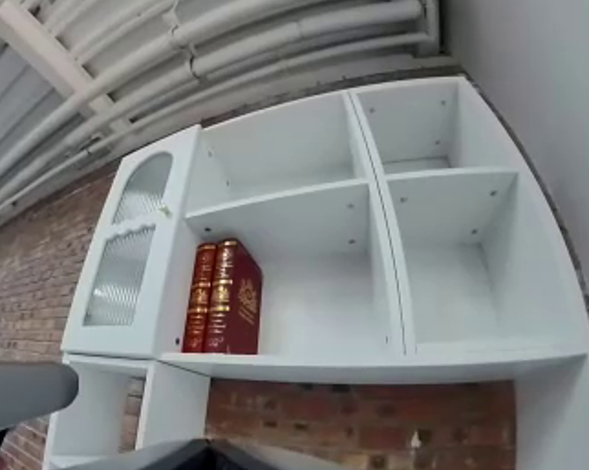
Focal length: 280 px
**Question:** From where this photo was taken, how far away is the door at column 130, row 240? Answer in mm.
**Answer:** around 591mm

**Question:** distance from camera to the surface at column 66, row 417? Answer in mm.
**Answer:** around 384mm

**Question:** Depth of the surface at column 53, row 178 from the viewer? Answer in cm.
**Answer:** around 155.8cm

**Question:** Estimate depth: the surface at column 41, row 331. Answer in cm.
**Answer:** around 91.4cm

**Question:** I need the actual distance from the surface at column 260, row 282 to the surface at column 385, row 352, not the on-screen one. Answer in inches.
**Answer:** around 14.3in

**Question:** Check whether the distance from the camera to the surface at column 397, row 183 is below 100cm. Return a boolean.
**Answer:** true

